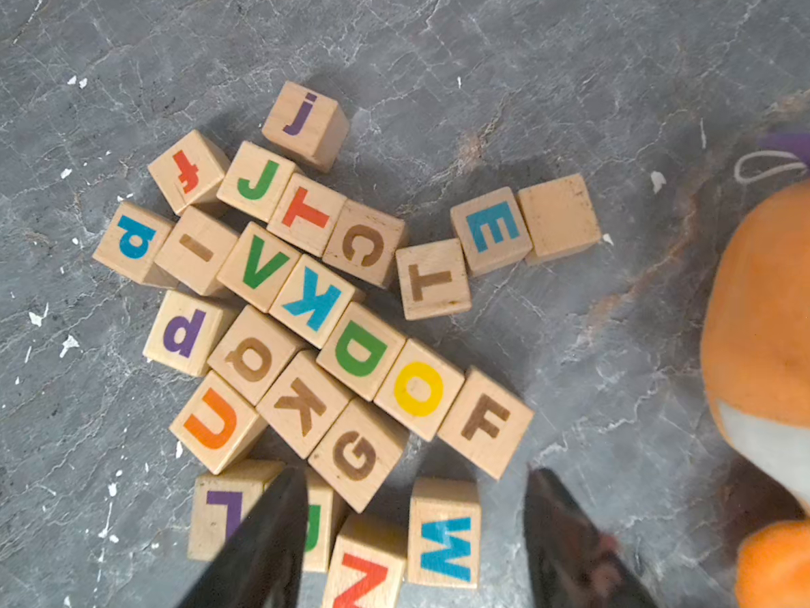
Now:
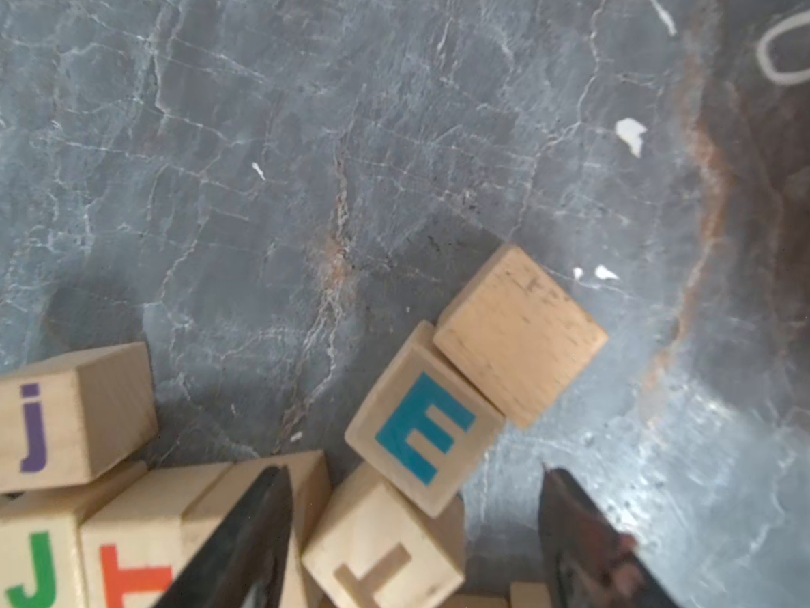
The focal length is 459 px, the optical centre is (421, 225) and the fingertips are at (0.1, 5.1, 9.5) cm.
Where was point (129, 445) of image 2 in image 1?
[322, 163]
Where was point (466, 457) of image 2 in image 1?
[504, 251]
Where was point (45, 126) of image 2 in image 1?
out of view
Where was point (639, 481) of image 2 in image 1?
[568, 354]
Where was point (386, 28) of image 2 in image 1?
[563, 57]
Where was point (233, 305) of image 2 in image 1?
[406, 136]
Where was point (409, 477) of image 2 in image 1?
[471, 244]
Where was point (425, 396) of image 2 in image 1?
[500, 212]
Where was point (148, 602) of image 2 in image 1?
[307, 227]
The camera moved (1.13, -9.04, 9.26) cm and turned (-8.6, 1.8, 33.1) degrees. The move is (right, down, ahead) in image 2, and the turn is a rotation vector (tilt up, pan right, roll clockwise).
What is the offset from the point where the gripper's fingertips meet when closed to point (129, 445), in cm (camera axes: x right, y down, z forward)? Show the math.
Match in image 1: (322, 163)
Lens distortion: small
With the camera's turn undone = (322, 163) rotated by (8.6, -1.8, -33.1) degrees = (267, 165)
Shift in y = 165 − 445 = -280 px
Pixels from centre = 165 − 225 = -60 px
Depth = (focal length × move down − pixels from centre × move ahead) ÷ shift = (459 × (-9.04) − (-60) × 9.26) ÷ (-280) = (-4149.36 − (-555.6)) ÷ (-280) = -3593.76 ÷ (-280) = 12.8 cm
Right of the camera ≈ -8.1 cm
Down from the camera ≈ 5.7 cm
From the fingertips = (right, down, depth) − fingertips = (-8.1, 5.7, 12.8) − (0.1, 5.1, 9.5) = (-8.2, 0.6, 3.3) cm
Would closing now pinch that exact spot? no
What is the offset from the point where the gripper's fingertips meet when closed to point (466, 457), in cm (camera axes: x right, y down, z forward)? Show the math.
Match in image 1: (504, 251)
Lens distortion: small
With the camera's turn undone = (504, 251) rotated by (8.6, -1.8, -33.1) degrees = (472, 140)
Shift in y = 140 − 457 = -317 px
Pixels from centre = 140 − 225 = -85 px
Depth = (focal length × move down − pixels from centre × move ahead) ÷ shift = (459 × (-9.04) − (-85) × 9.26) ÷ (-317) = (-4149.36 − (-787.1)) ÷ (-317) = -3362.26 ÷ (-317) = 10.6 cm
Right of the camera ≈ 1.1 cm
Down from the camera ≈ 5.0 cm
From the fingertips = (right, down, depth) − fingertips = (1.1, 5.0, 10.6) − (0.1, 5.1, 9.5) = (1.0, -0.1, 1.1) cm
Would closing now pinch that exact spot? maybe
